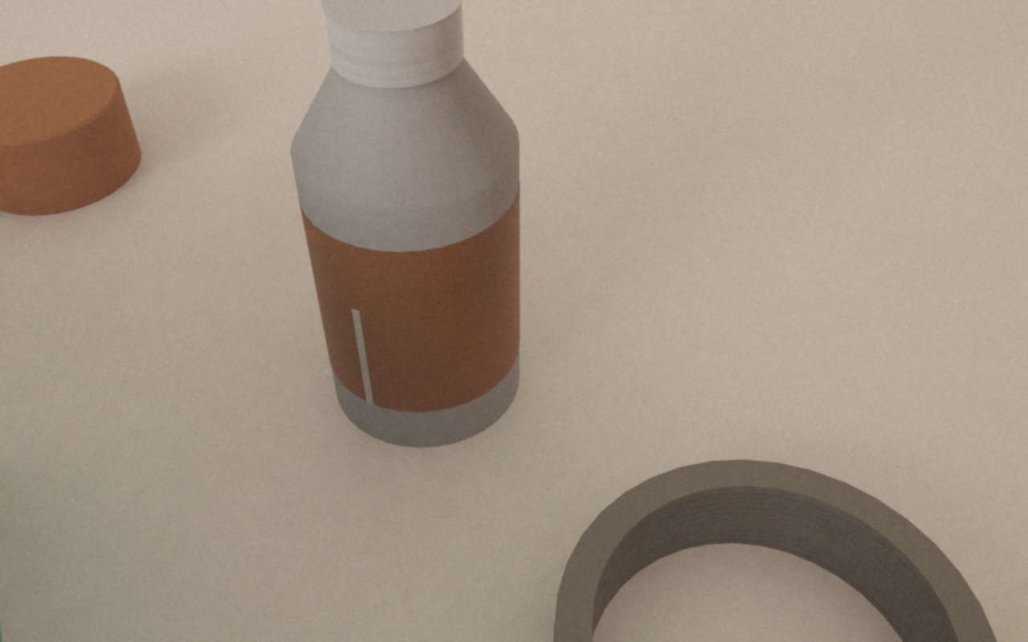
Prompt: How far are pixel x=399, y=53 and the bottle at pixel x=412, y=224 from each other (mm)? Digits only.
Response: 37

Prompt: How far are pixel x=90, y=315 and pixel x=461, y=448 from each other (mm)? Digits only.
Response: 131

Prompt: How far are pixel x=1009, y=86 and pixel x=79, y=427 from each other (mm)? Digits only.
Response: 377

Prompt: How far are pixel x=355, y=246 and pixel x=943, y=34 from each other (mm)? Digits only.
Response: 335

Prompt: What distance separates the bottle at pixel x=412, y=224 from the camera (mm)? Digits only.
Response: 220

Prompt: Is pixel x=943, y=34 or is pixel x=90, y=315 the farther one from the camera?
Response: pixel x=943, y=34

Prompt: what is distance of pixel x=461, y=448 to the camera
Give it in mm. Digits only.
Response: 273

